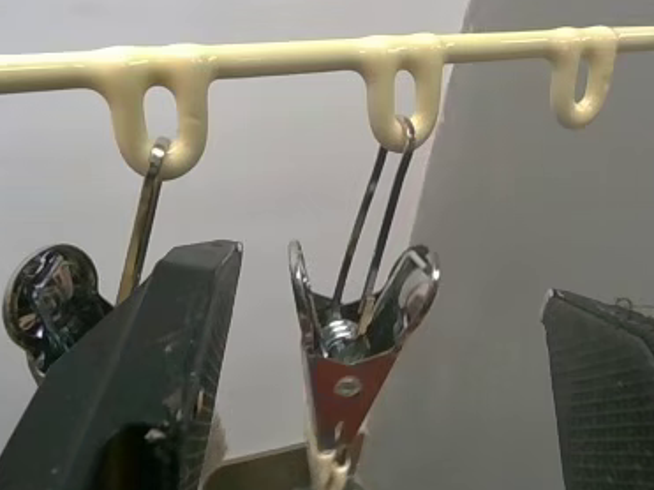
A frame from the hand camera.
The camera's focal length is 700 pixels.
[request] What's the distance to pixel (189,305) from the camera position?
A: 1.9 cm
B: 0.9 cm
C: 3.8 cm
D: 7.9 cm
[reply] D
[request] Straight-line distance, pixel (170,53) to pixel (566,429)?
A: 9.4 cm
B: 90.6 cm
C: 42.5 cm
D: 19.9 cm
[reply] A
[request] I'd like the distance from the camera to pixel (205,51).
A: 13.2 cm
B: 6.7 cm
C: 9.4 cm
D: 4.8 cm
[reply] A
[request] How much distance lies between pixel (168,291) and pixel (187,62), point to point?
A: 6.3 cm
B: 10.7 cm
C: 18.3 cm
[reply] A
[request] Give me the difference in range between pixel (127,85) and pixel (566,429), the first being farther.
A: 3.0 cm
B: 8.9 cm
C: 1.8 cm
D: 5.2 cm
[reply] A
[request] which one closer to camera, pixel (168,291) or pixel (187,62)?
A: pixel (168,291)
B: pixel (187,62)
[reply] A
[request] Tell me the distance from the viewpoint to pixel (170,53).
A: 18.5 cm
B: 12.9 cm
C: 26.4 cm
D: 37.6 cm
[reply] B
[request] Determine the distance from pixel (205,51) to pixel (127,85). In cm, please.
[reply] 1.6 cm
